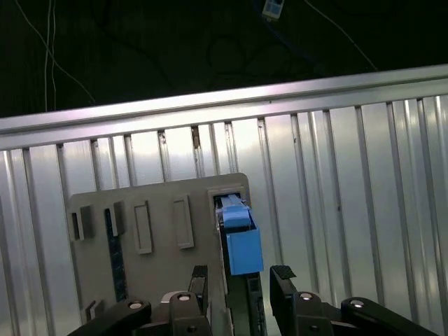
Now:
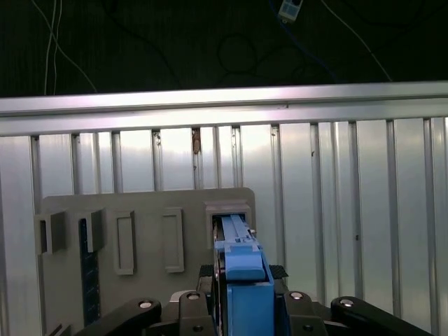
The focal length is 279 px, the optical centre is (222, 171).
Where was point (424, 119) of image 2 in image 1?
[387, 103]
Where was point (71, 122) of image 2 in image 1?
[89, 129]
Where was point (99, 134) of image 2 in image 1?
[113, 138]
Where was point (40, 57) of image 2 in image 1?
[39, 73]
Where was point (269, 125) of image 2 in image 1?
[256, 119]
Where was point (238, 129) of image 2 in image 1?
[230, 124]
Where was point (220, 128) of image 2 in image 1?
[214, 125]
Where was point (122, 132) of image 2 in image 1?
[132, 135]
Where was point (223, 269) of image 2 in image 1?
[222, 223]
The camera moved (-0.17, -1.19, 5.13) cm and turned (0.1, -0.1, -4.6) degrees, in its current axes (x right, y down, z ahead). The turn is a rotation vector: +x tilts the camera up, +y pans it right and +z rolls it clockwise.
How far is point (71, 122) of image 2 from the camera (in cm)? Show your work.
Same point in image 1: (89, 129)
Lens distortion: small
Without the rotation = (89, 129) rotated by (-0.1, 0.1, 4.6) degrees = (93, 119)
Parallax in x = 93 - 71 = 22 px
Pixels from centre = 93 - 222 = -129 px
Depth = (focal length * move right - pixels from centre * move ahead) / parallax = (279 * (-0.17) - (-129) * 5.13) / 22 = (-47.43 - (-661.77)) / 22 = 614.34 / 22 = 27.9 cm
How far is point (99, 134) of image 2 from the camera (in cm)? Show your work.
Same point in image 1: (113, 138)
Lens distortion: small
Without the rotation = (113, 138) rotated by (-0.1, 0.1, 4.6) degrees = (117, 130)
Parallax in x = 117 - 99 = 18 px
Pixels from centre = 117 - 222 = -105 px
Depth = (focal length * move right - pixels from centre * move ahead) / parallax = (279 * (-0.17) - (-105) * 5.13) / 18 = (-47.43 - (-538.65)) / 18 = 491.22 / 18 = 27.3 cm
